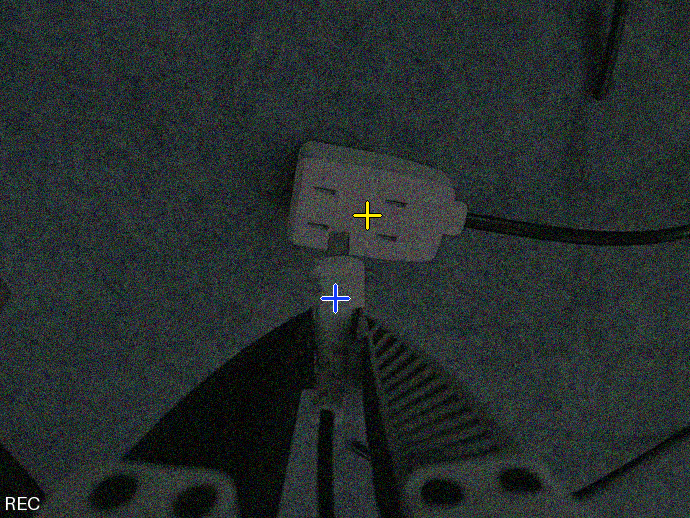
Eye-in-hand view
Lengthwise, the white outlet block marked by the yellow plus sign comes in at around 57 millimetres.
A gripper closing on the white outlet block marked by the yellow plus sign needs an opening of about 32 millimetres.
